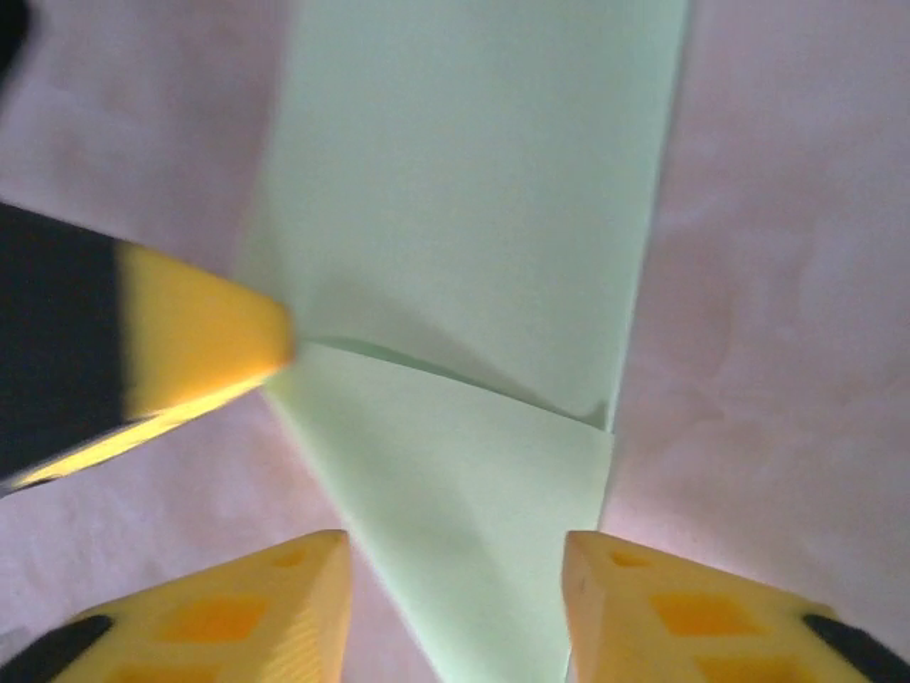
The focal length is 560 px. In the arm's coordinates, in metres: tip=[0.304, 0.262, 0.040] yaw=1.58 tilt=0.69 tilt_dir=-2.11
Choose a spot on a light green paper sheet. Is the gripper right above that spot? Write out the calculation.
Light green paper sheet: at (457, 199)
Where the gripper would land: (544, 499)
Offset right in the picture ≈ -0.021 m
Offset up in the picture ≈ 0.064 m
Picture right, in the arm's axes = (cos(yaw), sin(yaw)) = (cos(1.58), sin(1.58)) = (-0.009, 1.000)
Picture up, in the arm's axes = (-sin(yaw), cos(yaw)) = (-1.000, -0.009)
Move = offset right · picture right + offset up · picture up = -0.021 · (-0.009, 1.000) + 0.064 · (-1.000, -0.009) = (-0.064, -0.022) m
Goal = tip + move = (0.304, 0.262) + (-0.064, -0.022) = (0.240, 0.240) m
Distance to move = √((-0.064)² + (-0.022)²) = 0.068 m
Lined up (within 0.02 m)? 0.068 ≥ 0.02, so no
